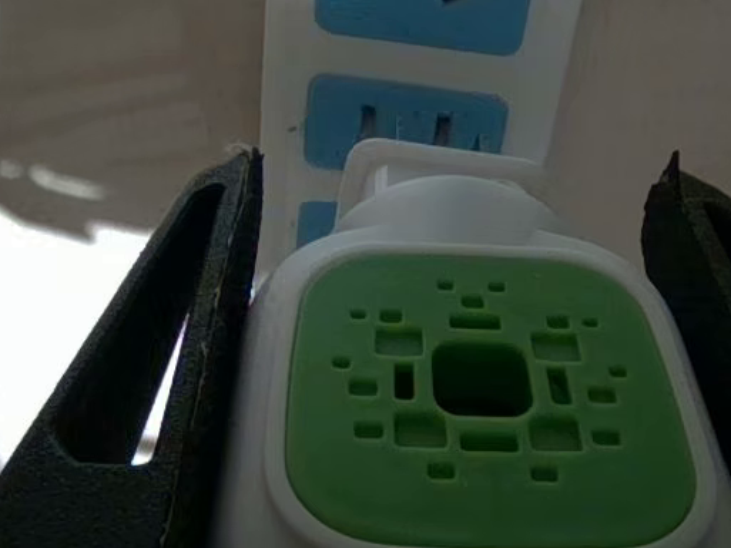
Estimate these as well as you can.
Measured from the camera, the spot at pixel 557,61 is 15.1 cm away.
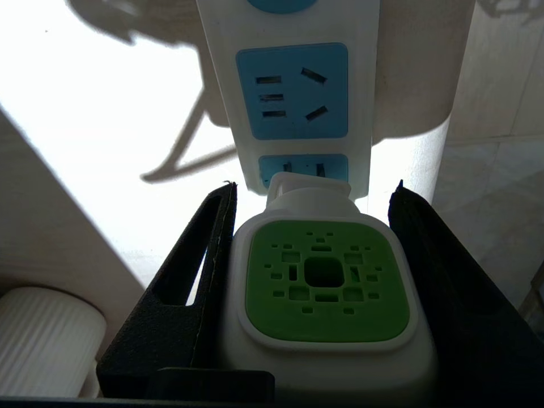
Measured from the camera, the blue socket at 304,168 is 14.3 cm away.
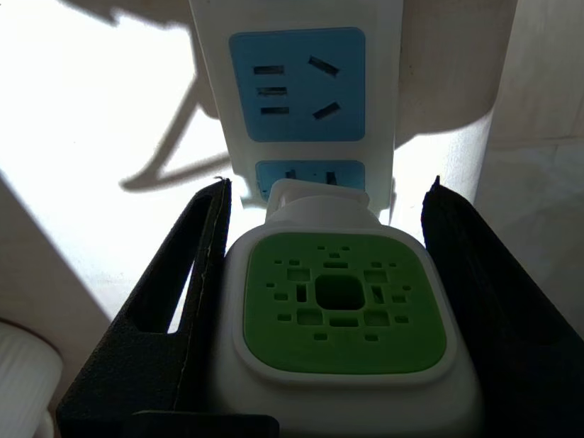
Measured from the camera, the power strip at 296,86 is 12.1 cm away.
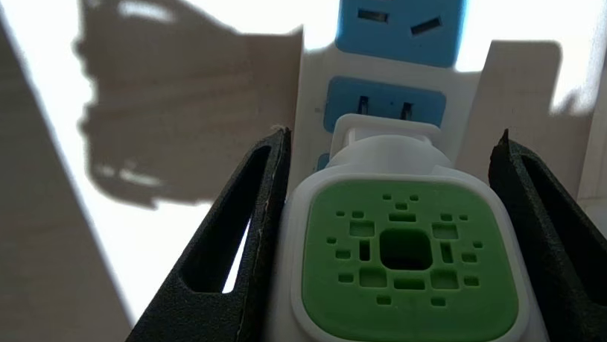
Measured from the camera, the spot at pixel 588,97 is 16.5 cm away.
